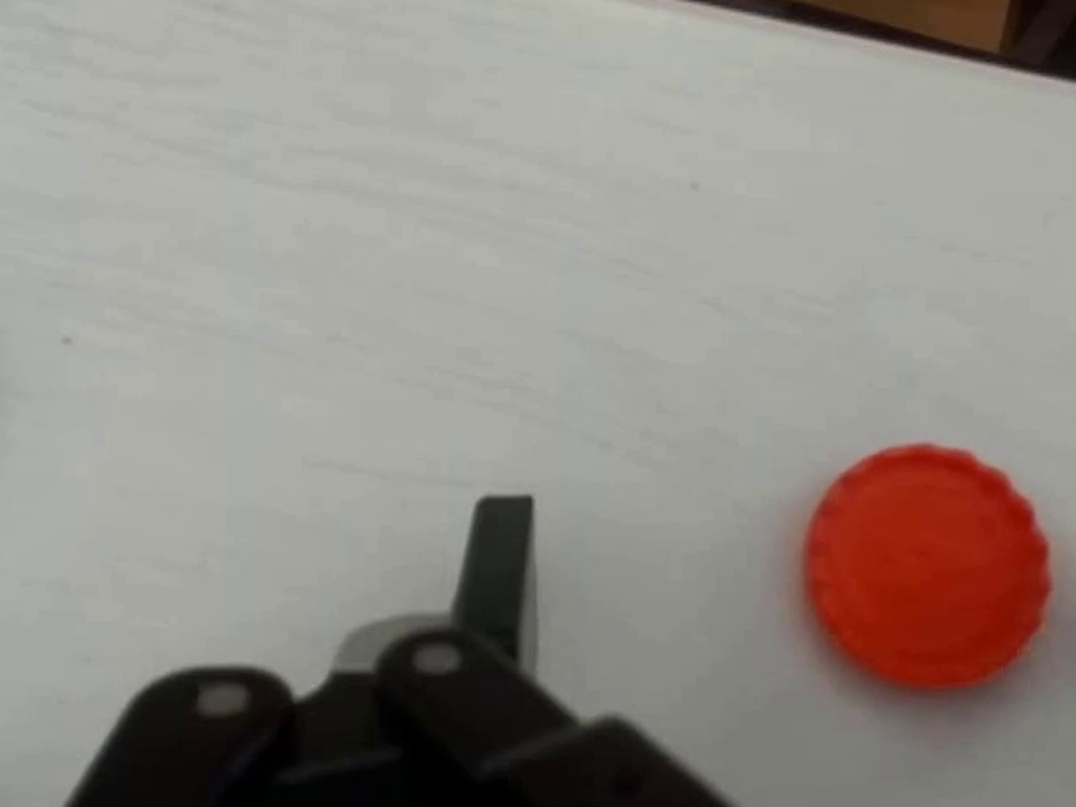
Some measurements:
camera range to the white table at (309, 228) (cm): 18.2
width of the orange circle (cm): 3.3
